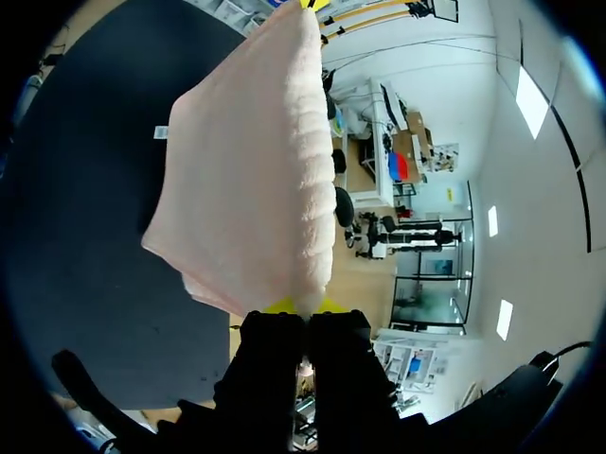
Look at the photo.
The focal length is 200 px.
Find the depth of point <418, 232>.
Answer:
2.39 m.
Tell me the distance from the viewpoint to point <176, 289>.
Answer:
0.34 m.
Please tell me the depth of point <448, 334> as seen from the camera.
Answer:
2.60 m.
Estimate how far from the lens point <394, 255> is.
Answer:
4.05 m.
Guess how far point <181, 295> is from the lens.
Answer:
0.35 m.
